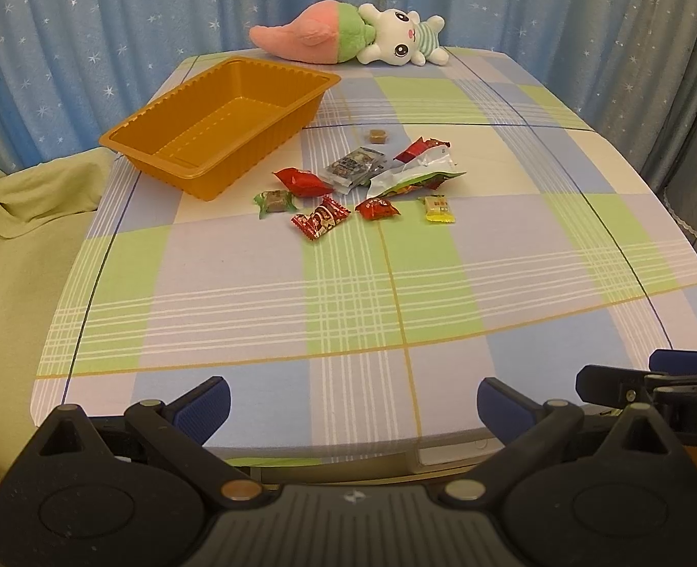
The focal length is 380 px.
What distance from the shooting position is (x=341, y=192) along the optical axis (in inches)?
15.91

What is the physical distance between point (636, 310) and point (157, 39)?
1088mm

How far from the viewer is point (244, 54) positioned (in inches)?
28.36

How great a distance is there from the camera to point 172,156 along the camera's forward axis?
1.523 ft

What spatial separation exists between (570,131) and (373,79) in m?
0.361

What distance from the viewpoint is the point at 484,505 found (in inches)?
2.15

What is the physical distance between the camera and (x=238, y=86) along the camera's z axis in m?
0.541

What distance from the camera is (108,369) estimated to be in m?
0.278

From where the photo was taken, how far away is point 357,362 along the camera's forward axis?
0.293 m

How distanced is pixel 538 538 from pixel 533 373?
27.3 centimetres

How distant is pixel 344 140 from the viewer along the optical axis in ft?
1.589

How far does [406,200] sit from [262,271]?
0.578 feet

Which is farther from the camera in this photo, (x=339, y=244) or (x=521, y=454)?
(x=339, y=244)

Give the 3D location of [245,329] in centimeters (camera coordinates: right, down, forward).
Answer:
(-8.6, 3.8, 30.8)

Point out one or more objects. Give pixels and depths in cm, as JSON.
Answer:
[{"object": "empty orange tray", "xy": [220, 117], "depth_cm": 52.1}]

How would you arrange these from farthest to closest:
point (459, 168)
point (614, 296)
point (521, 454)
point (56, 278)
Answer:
point (56, 278) > point (459, 168) > point (614, 296) > point (521, 454)

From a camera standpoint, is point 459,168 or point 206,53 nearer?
point 459,168

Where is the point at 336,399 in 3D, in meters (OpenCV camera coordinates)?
(-0.009, 0.085, 0.273)
